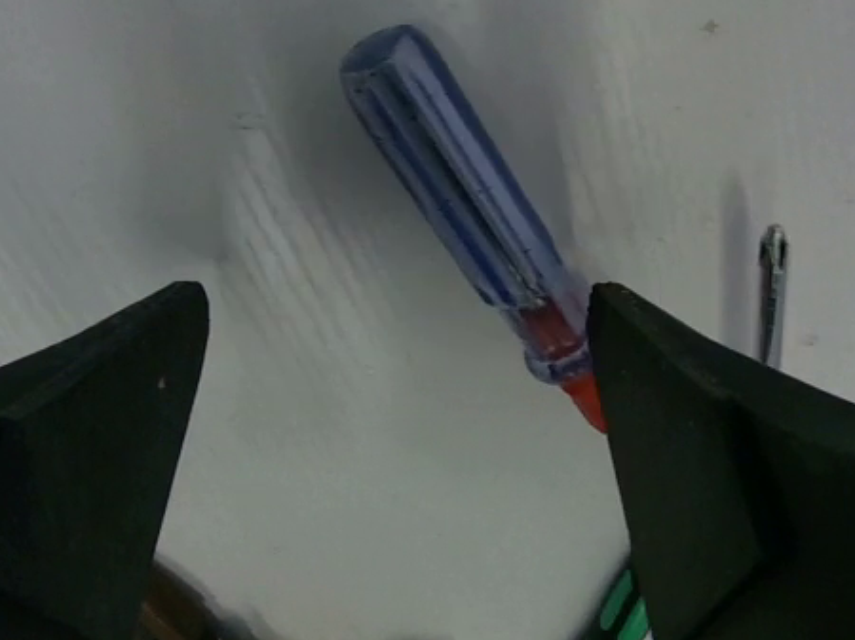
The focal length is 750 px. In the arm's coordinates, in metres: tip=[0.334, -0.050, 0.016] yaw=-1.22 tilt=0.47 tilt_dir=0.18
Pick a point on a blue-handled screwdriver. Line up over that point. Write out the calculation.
Blue-handled screwdriver: at (458, 179)
Going straight down, the gripper lands at: (390, 259)
Offset right in the picture ≈ 0.013 m
Offset up in the picture ≈ 0.024 m
Picture right, in the arm's axes = (cos(yaw), sin(yaw)) = (cos(-1.22), sin(-1.22)) = (0.344, -0.939)
Picture up, in the arm's axes = (-sin(yaw), cos(yaw)) = (0.939, 0.344)
Move = offset right · picture right + offset up · picture up = 0.013 · (0.344, -0.939) + 0.024 · (0.939, 0.344) = (0.027, -0.004) m
Target = tip + move = (0.334, -0.050) + (0.027, -0.004) = (0.361, -0.054) m
Length of the move = √(0.027² + (-0.004)²) = 0.027 m
Lined up already (within 0.02 m)? 0.027 ≥ 0.02, so no
